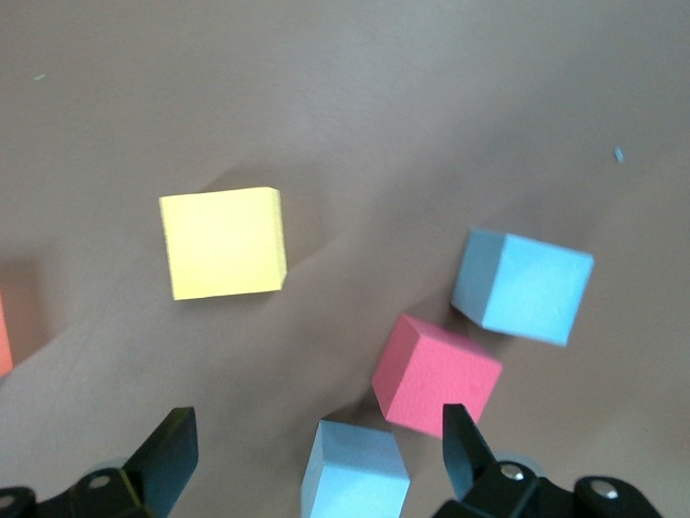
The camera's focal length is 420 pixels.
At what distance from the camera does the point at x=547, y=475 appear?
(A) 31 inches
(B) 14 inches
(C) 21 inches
B
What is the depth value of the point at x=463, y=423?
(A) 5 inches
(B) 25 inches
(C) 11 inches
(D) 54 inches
A
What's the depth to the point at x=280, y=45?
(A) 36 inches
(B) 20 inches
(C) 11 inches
C
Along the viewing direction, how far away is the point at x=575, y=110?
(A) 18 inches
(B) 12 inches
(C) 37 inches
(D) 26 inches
B
